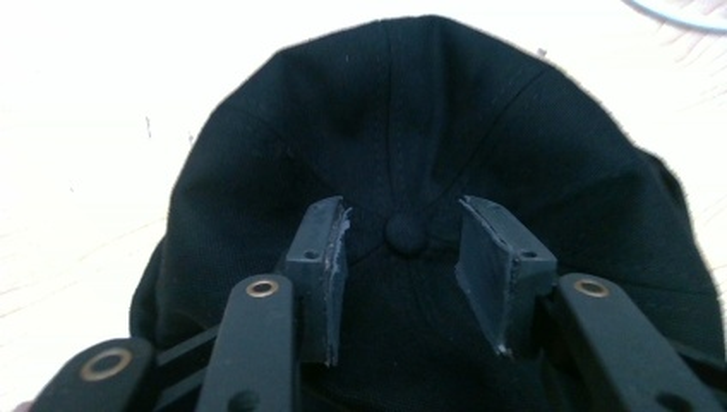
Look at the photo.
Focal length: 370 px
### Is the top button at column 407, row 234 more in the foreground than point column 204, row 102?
yes

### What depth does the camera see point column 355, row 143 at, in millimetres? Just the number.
131

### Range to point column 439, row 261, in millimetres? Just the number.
137

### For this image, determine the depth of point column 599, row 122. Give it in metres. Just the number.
0.099

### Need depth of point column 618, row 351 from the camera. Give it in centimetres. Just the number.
5.1

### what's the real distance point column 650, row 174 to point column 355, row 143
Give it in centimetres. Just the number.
8.5

